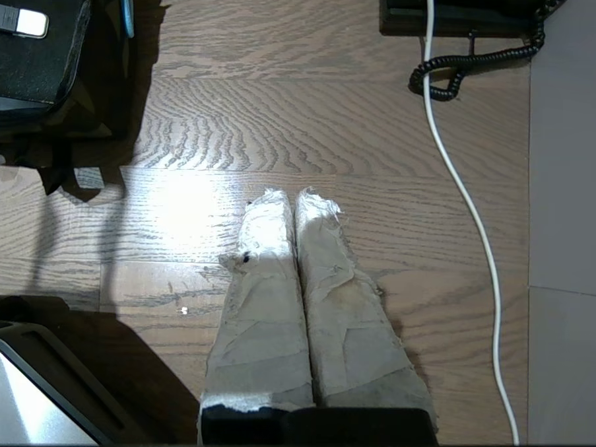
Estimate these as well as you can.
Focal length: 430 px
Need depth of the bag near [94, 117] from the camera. Somewhere near 49.6 centimetres.
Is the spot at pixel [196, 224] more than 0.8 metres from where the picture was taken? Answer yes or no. no
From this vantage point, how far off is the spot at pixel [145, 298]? About 58.5 centimetres.
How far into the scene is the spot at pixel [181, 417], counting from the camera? Roughly 58.2 centimetres.
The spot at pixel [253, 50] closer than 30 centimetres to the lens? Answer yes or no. no
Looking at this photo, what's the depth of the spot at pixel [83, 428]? 34.2 centimetres or so.
